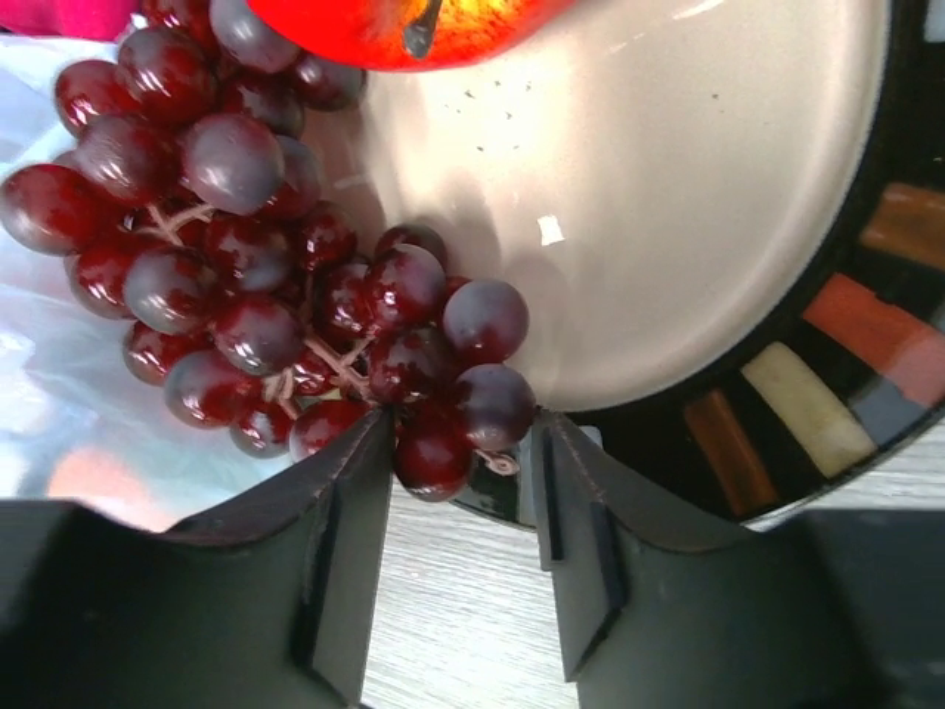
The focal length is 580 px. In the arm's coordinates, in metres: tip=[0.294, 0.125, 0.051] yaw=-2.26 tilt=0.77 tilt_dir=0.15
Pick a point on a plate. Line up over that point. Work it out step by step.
Plate: at (703, 180)
Going straight down, the gripper lands at: (463, 423)
Offset right in the picture ≈ 0.044 m
Offset up in the picture ≈ 0.062 m
Picture right, in the arm's axes = (cos(yaw), sin(yaw)) = (cos(-2.26), sin(-2.26)) = (-0.636, -0.772)
Picture up, in the arm's axes = (-sin(yaw), cos(yaw)) = (0.772, -0.636)
Move = offset right × picture right + offset up × picture up = 0.044 × (-0.636, -0.772) + 0.062 × (0.772, -0.636) = (0.020, -0.073) m
Goal = tip + move = (0.294, 0.125) + (0.020, -0.073) = (0.314, 0.052) m
Distance to move = √(0.020² + (-0.073)²) = 0.076 m
Already lined up (within 0.02 m)? 0.076 ≥ 0.02, so no
